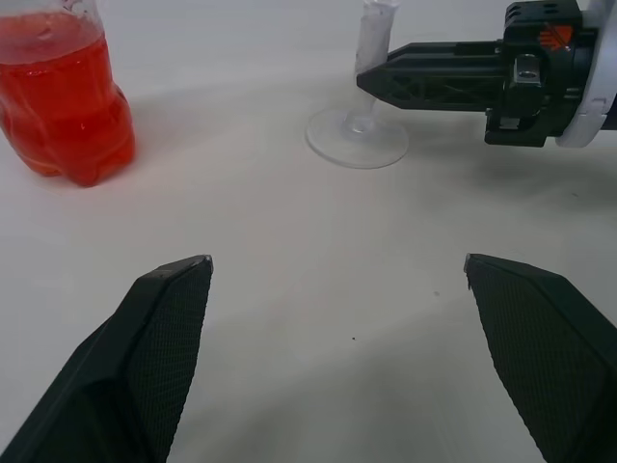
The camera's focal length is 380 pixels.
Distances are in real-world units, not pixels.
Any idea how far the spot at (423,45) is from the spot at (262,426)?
18.6 cm
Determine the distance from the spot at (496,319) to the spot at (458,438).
5.6 cm
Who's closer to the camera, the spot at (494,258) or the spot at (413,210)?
the spot at (494,258)
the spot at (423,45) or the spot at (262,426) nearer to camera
the spot at (262,426)
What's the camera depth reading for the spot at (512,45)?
15.9 cm
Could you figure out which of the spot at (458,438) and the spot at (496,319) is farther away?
the spot at (458,438)
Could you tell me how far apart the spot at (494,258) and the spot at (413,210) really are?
10.4 cm
